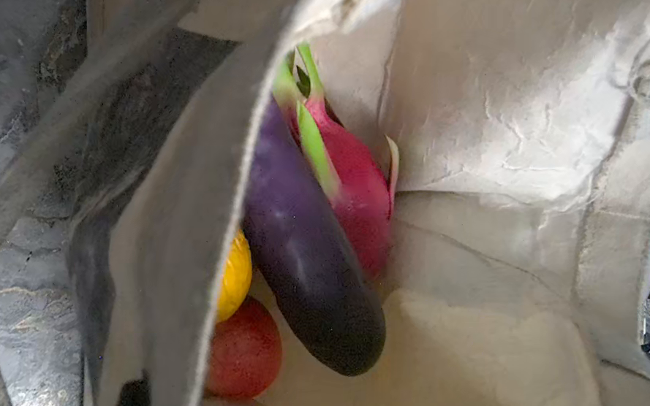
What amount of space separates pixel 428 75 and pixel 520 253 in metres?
0.11

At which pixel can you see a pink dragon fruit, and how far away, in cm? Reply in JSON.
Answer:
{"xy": [352, 182], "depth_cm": 29.9}

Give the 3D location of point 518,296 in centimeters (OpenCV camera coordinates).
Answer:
(9.7, 4.7, 31.5)

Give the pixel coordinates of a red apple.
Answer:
(242,349)

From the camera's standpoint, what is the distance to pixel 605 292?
31.7 cm

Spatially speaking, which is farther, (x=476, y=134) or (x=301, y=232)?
(x=476, y=134)

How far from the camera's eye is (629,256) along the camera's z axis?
31.1 cm

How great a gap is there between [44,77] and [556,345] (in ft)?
1.01

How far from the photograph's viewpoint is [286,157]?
24.6cm

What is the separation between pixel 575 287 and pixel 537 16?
14.5 cm

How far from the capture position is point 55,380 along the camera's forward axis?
0.26 metres

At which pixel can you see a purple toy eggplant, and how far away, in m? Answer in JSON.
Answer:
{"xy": [306, 243], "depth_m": 0.252}

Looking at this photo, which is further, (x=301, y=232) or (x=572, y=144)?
(x=572, y=144)

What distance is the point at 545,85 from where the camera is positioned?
265 millimetres

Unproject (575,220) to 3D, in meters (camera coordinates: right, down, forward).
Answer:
(0.124, 0.008, 0.316)

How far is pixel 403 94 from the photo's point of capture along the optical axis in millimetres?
320

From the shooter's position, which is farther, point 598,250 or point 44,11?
point 598,250

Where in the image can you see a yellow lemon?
(235, 272)

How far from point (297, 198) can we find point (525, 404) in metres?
0.15

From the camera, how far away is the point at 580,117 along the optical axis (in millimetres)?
275

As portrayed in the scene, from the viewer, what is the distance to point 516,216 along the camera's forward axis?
323 millimetres
